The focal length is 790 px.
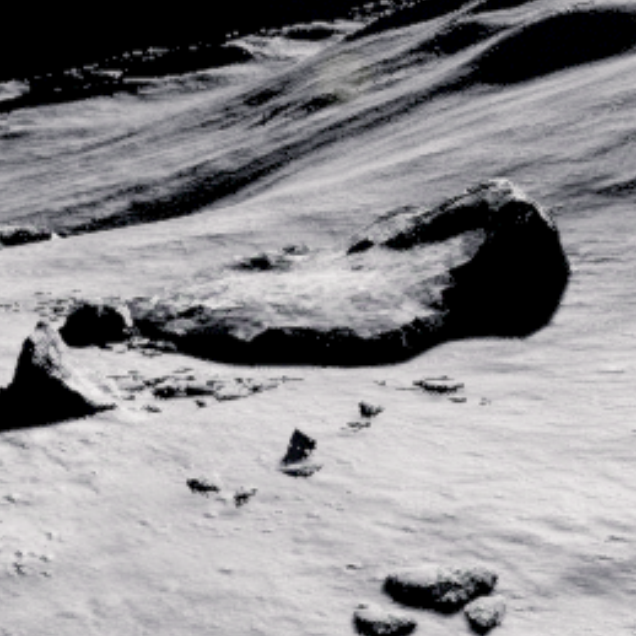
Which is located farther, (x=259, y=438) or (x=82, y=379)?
(x=82, y=379)

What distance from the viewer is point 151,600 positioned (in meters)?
15.6

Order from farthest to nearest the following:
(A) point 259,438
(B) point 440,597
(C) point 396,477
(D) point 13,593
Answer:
(A) point 259,438 → (C) point 396,477 → (D) point 13,593 → (B) point 440,597

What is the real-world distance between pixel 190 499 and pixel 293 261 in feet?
114

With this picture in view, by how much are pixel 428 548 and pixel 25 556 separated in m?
8.51

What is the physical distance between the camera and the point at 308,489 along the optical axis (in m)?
19.9

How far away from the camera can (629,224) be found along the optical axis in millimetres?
51134

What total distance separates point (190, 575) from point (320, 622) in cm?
311

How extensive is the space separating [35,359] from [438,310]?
19.5 m

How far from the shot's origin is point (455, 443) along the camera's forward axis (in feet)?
74.8

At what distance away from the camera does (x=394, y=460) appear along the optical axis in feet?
71.0

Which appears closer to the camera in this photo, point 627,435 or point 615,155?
point 627,435

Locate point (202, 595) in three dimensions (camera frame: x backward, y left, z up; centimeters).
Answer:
(-1570, 222, -523)

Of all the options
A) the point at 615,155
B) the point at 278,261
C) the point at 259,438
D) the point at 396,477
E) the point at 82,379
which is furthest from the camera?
the point at 615,155

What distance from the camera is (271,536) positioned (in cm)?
1775

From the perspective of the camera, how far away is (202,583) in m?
16.1

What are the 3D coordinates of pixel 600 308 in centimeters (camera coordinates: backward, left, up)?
(-3807, -1357, 63)

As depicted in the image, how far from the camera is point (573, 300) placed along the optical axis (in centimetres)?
4050

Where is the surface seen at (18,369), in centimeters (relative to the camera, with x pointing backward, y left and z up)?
(-2587, 979, -157)

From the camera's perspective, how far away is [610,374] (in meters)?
28.0

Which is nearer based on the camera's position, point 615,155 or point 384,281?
point 384,281

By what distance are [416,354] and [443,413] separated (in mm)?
9225

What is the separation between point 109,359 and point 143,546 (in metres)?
18.9
